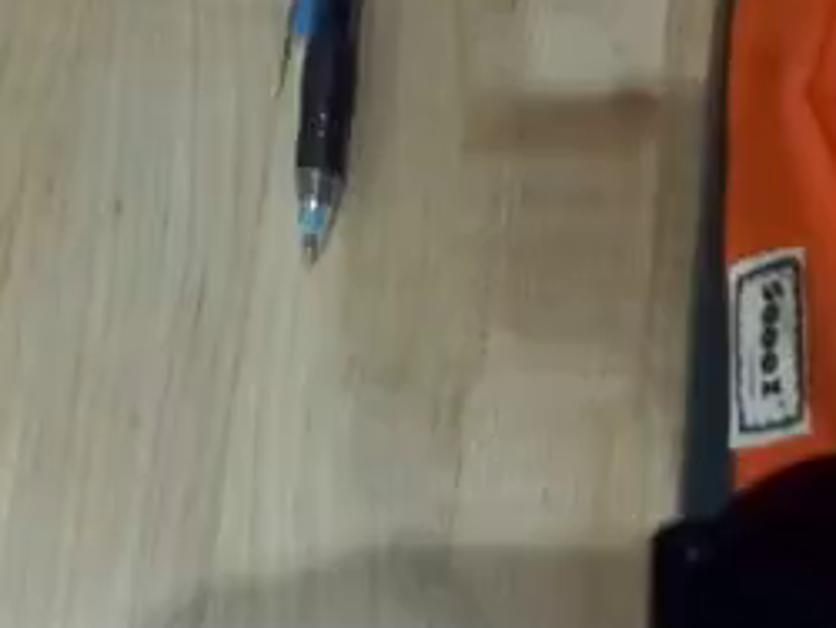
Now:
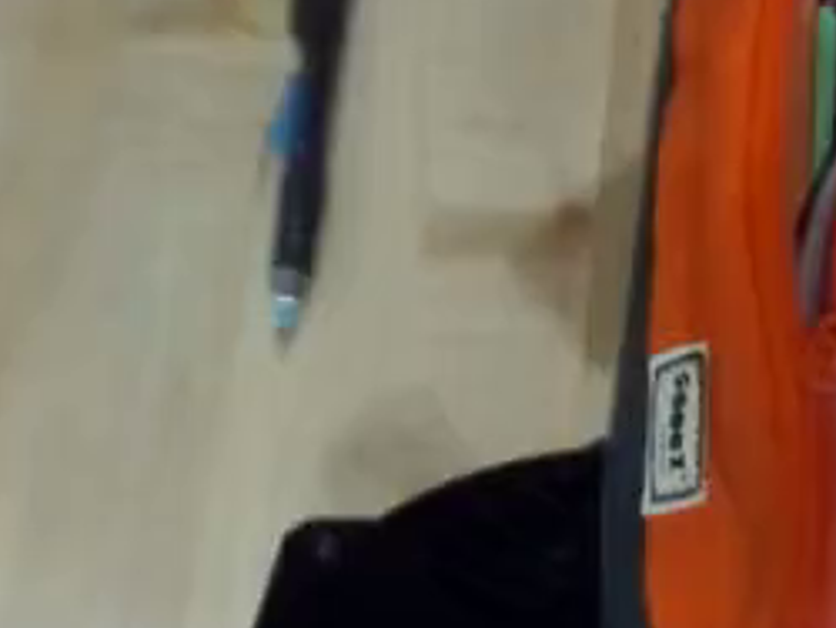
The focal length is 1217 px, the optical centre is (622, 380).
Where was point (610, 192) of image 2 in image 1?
[676, 75]
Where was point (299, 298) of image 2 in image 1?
[329, 202]
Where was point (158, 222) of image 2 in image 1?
[165, 118]
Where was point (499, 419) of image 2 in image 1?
[560, 334]
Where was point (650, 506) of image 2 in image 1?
[739, 437]
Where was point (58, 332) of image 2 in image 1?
[57, 245]
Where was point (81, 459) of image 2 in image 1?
[88, 388]
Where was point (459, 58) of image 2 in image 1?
out of view
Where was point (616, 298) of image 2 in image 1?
[690, 194]
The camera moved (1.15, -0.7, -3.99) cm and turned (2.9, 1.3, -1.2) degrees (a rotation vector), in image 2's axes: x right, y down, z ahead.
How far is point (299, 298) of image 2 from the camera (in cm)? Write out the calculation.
Same point in image 1: (329, 202)
Lens distortion: small
Without the rotation = (329, 202) rotated by (-2.9, -1.3, 1.2) degrees = (305, 257)
Parallax in y = 257 - 298 = -41 px
Pixels from centre = 257 - 380 = -123 px
Depth = (focal length * move down - pixels from centre * move ahead) / parallax = (1217 * (-0.7) - (-123) * (-3.99)) / (-41) = (-851.9 - 490.77) / (-41) = -1342.67 / (-41) = 32.7 cm
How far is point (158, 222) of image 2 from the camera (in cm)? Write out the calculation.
Same point in image 1: (165, 118)
Lens distortion: small
Without the rotation = (165, 118) rotated by (-2.9, -1.3, 1.2) degrees = (143, 170)
Parallax in y = 170 - 222 = -52 px
Pixels from centre = 170 - 380 = -210 px
Depth = (focal length * move down - pixels from centre * move ahead) / parallax = (1217 * (-0.7) - (-210) * (-3.99)) / (-52) = (-851.9 - 837.9) / (-52) = -1689.8 / (-52) = 32.5 cm
